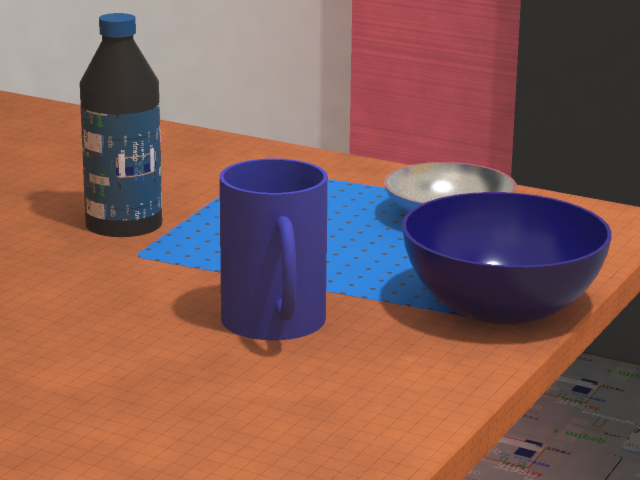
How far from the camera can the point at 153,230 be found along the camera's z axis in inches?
57.51

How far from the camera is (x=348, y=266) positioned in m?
1.392

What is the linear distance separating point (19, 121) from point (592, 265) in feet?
2.354

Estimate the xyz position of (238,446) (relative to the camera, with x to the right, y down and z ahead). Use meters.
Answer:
(-0.053, 0.133, 1.107)

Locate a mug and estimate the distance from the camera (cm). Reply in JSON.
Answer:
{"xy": [273, 248], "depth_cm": 123.2}

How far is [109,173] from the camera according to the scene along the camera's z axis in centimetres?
142.7

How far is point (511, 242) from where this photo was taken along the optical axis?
1369 mm

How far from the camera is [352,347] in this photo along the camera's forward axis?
1.249 m

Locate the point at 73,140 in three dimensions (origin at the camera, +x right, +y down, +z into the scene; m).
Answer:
(-0.243, -0.098, 1.688)

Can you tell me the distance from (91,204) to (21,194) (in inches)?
4.79

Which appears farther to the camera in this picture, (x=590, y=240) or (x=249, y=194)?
(x=590, y=240)

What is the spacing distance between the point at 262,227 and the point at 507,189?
13.46 inches

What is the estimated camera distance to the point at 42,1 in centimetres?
357.6

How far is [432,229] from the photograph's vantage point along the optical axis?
4.429 feet

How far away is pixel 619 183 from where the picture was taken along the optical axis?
2.908 m

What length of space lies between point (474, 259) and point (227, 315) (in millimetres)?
216

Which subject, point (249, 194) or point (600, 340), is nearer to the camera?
point (249, 194)

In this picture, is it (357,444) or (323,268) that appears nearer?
(357,444)
